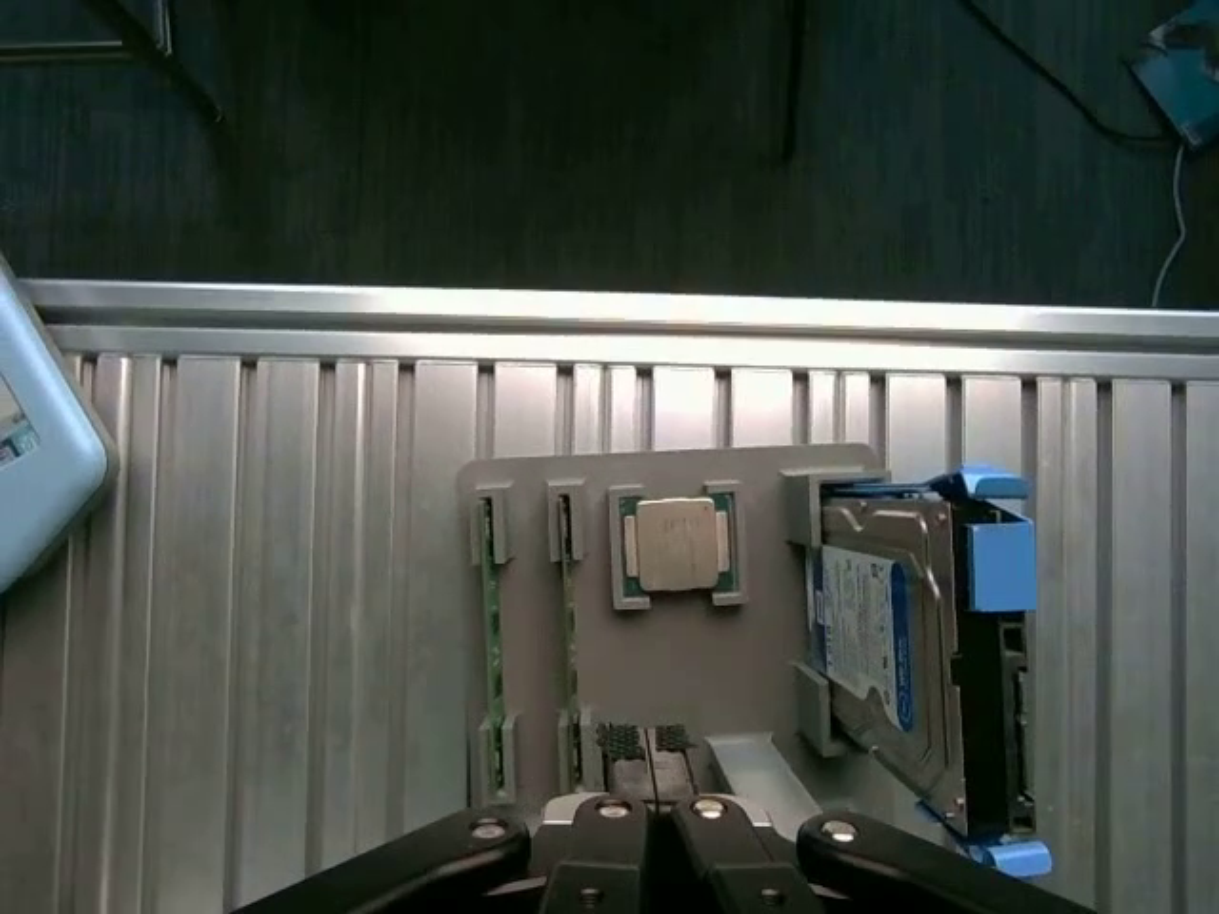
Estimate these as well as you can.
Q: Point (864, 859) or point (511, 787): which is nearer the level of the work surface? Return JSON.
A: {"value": "point (511, 787)"}
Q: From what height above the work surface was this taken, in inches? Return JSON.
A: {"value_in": 14.9}
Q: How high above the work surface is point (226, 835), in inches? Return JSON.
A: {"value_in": 0.0}
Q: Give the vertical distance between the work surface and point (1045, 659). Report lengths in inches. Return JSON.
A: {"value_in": 0.0}
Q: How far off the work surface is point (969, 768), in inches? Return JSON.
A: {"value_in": 6.2}
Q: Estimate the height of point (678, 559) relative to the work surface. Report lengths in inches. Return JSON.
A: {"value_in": 0.9}
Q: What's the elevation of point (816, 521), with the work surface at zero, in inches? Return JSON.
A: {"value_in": 1.9}
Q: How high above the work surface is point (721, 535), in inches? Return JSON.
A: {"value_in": 0.9}
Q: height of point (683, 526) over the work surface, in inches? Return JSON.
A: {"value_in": 1.0}
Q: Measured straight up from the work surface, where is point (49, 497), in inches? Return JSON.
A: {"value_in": 1.5}
